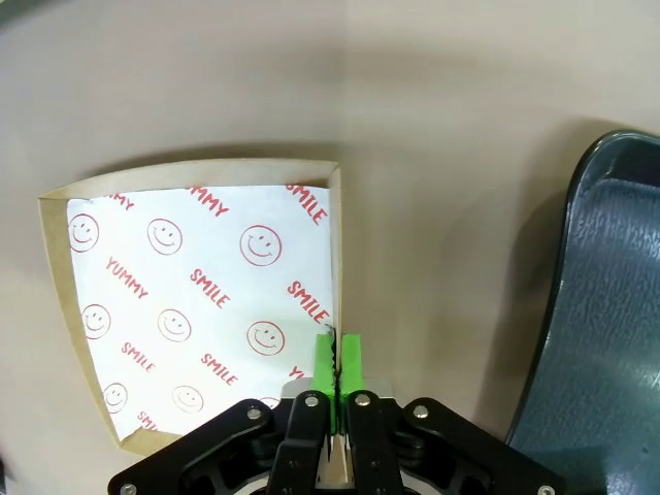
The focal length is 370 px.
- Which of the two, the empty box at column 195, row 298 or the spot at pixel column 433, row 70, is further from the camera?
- The empty box at column 195, row 298.
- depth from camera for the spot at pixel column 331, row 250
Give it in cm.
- About 14.2 cm.
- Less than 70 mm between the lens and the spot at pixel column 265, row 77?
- No.
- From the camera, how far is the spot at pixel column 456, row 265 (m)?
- About 0.146 m.
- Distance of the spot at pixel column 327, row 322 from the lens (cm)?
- About 15.2 cm.
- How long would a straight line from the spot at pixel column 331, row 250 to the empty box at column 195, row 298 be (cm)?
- About 6.3 cm.
